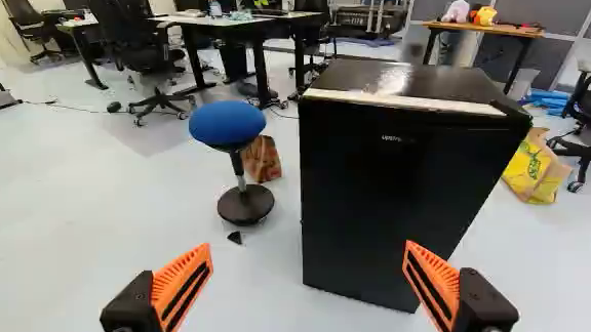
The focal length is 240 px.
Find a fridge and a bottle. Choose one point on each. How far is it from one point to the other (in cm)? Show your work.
Fridge: pixel (398, 196), depth ~ 63.0 cm
Bottle: pixel (214, 3), depth ~ 193.1 cm
Offset in the image plane ~ 182.0 cm
Depth offset = 193.1 - 63.0 = 130.1 cm
Total distance = sqrt(offset in the image plane**2 + depth offset**2) = sqrt(182.0**2 + 130.1**2) = 223.7 cm
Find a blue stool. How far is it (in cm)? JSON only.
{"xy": [227, 124], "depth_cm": 93.5}
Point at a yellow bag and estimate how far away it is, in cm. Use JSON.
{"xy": [534, 167], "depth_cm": 140.9}
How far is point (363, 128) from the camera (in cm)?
54.3
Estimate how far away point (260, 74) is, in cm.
223.4
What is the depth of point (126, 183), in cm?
163.1
